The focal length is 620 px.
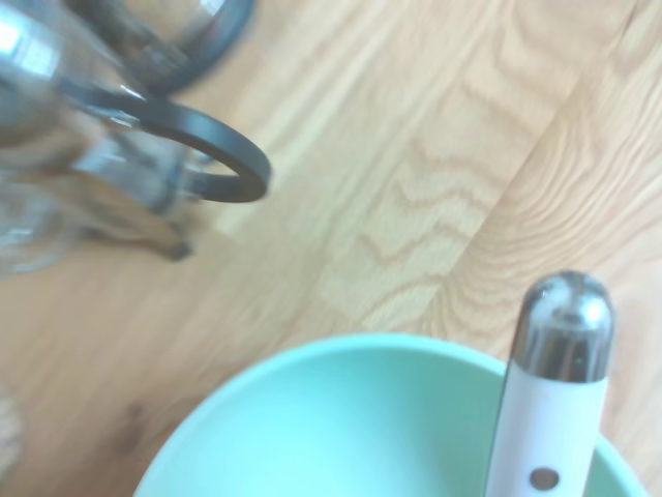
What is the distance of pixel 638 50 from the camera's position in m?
0.323

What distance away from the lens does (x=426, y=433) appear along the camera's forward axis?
259 mm

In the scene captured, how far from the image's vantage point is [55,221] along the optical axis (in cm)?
34.8

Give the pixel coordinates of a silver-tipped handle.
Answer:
(552, 393)

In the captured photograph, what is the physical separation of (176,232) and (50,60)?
13.0cm

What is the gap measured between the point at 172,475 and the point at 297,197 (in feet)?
0.497

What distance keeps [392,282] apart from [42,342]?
189 millimetres

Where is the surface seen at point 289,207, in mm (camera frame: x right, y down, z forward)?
(-27, -24, 329)

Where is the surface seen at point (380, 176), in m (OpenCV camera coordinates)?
(0.021, -0.040, 0.325)

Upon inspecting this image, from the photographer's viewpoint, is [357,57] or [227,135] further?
[357,57]

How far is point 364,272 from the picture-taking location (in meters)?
0.315

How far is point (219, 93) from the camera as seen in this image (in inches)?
13.95

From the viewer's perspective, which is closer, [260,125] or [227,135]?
[227,135]

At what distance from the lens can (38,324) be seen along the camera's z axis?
336 mm

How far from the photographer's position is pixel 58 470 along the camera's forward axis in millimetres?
316

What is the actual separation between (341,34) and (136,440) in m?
0.244

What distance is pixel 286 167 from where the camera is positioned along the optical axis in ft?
1.099
